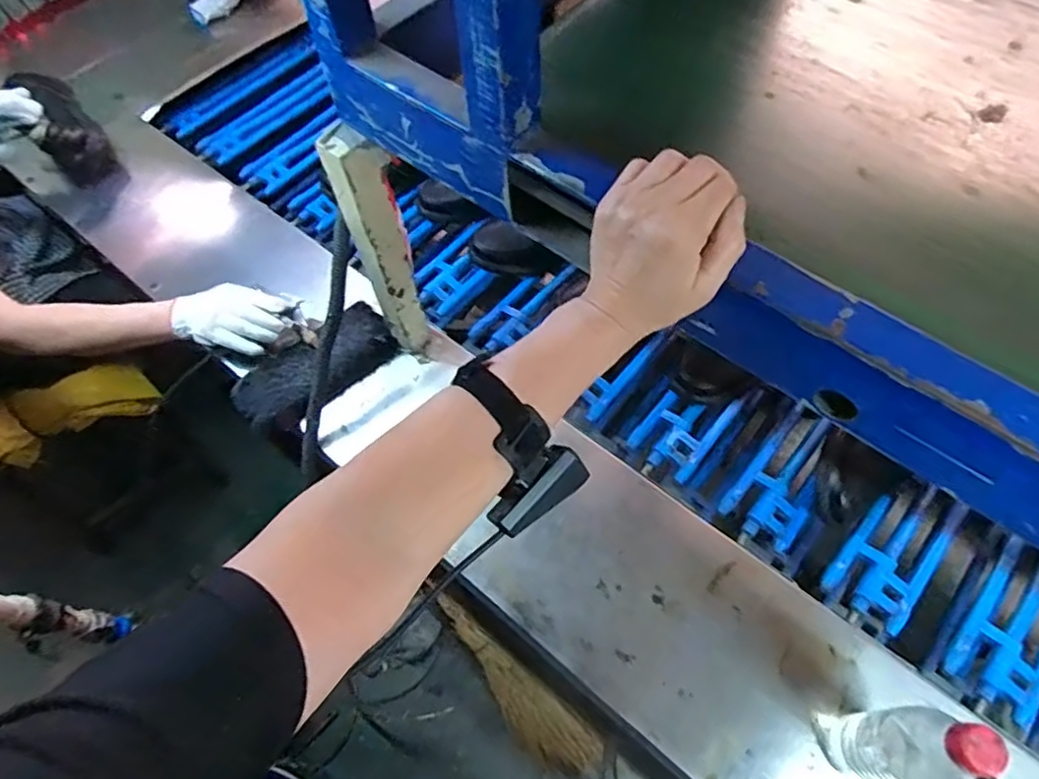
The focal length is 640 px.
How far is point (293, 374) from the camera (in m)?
0.84
